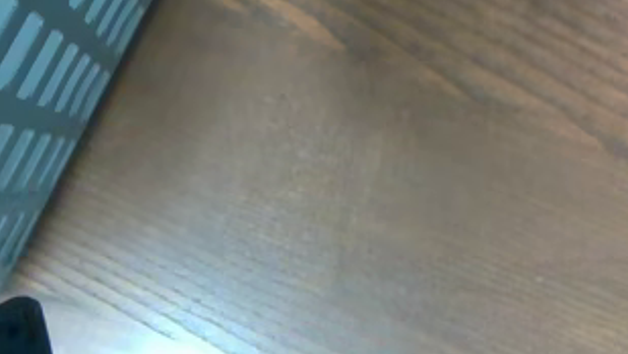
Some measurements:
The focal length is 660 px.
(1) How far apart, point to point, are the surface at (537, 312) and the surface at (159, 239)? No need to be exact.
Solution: From the surface at (537, 312) to the surface at (159, 239) it is 21 cm.
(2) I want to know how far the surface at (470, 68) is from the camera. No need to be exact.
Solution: In this image, the depth of the surface at (470, 68) is roughly 38 cm.
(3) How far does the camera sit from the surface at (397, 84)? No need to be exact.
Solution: The range from the camera to the surface at (397, 84) is 38 cm.
